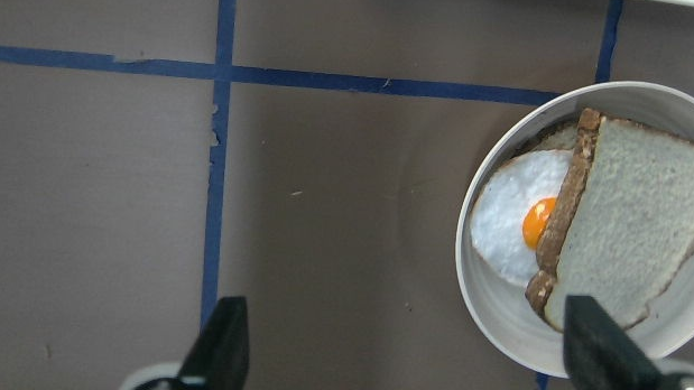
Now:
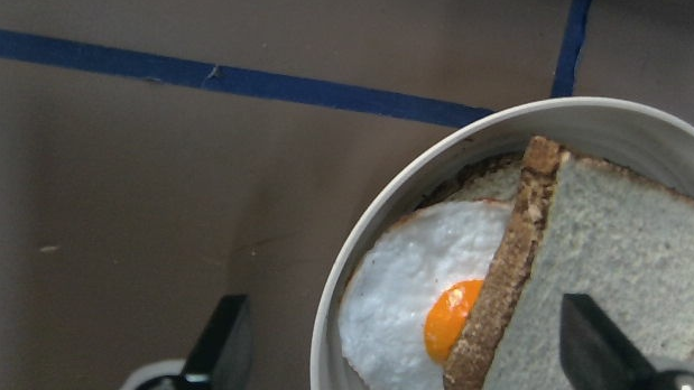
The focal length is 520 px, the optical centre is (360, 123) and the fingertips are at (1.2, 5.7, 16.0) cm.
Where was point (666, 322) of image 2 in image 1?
[675, 219]
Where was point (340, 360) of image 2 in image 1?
[469, 251]
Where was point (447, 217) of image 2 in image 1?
[533, 161]
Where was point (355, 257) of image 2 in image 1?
[478, 187]
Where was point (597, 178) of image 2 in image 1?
[623, 131]
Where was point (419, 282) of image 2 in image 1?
[518, 201]
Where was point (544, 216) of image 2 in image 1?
[592, 154]
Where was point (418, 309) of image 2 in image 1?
[518, 217]
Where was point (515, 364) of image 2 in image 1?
[578, 242]
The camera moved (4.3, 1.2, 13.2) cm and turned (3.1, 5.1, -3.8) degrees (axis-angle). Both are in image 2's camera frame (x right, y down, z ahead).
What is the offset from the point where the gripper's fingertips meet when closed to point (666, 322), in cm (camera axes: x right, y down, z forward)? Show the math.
In image 1: (675, 219)
Lens distortion: small
Corrected for the turn = (675, 219) rotated by (-3.1, -5.1, 3.8) degrees = (611, 262)
Shift in y = 262 - 322 = -60 px
Pixels from centre = 262 - 123 = 139 px
Depth = (focal length × move down - pixels from centre × move ahead) / shift = (520 × 1.2 - 139 × 13.2) / (-60) = (624 - 1834.8) / (-60) = -1210.8 / (-60) = 20.2 cm
Right of the camera = (x - centre x) × depth / focal length = (666 - 360) × 20.2 / 520 = 11.9 cm
Down from the camera = (y - centre y) × depth / focal length = (322 - 123) × 20.2 / 520 = 7.7 cm
From the fingertips = (right, down, depth) - fingertips = (11.9, 7.7, 20.2) - (1.2, 5.7, 16.0) = (10.7, 2.0, 4.2) cm
If I closed now, would that point be between the fingertips? no
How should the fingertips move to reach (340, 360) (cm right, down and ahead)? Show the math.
In image 1: (469, 251)
Lens distortion: small
Corrected for the turn = (469, 251) rotated by (-3.1, -5.1, 3.8) degrees = (413, 285)
Shift in y = 285 - 360 = -75 px
Pixels from centre = 285 - 123 = 162 px
Depth = (focal length × move down - pixels from centre × move ahead) / shift = (520 × 1.2 - 162 × 13.2) / (-75) = (624 - 2138.4) / (-75) = -1514.4 / (-75) = 20.2 cm
Right of the camera = (x - centre x) × depth / focal length = (340 - 360) × 20.2 / 520 = -0.8 cm
Down from the camera = (y - centre y) × depth / focal length = (360 - 123) × 20.2 / 520 = 9.2 cm
From the fingertips = (right, down, depth) - fingertips = (-0.8, 9.2, 20.2) - (1.2, 5.7, 16.0) = (-2.0, 3.5, 4.2) cm
If I closed now, would that point be between the fingertips? no
